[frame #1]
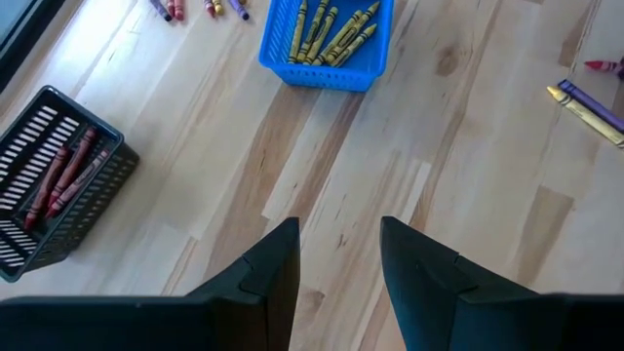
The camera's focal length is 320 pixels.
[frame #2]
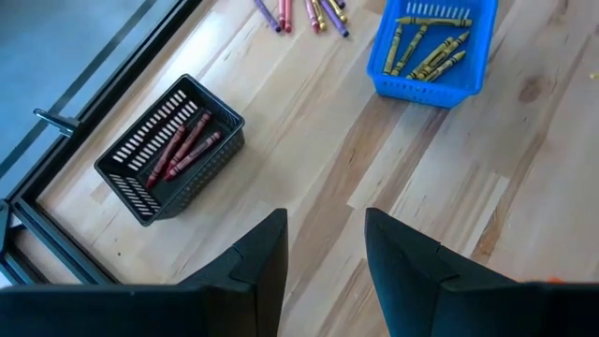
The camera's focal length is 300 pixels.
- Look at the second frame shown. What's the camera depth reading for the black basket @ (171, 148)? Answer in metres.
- 0.387 m, roughly.
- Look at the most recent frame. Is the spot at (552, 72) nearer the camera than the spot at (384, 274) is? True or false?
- false
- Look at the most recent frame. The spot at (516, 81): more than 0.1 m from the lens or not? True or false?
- true
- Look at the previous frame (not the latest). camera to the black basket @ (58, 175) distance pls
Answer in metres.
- The camera is 0.337 m from the black basket @ (58, 175).
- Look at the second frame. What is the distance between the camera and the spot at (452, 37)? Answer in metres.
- It's 0.374 m away.
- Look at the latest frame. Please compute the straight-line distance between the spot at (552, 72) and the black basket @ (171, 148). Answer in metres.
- I get 0.463 m.
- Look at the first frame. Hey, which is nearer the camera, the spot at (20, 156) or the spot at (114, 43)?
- Looks like the spot at (20, 156).
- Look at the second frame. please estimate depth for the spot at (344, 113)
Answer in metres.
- Looks like 0.371 m.
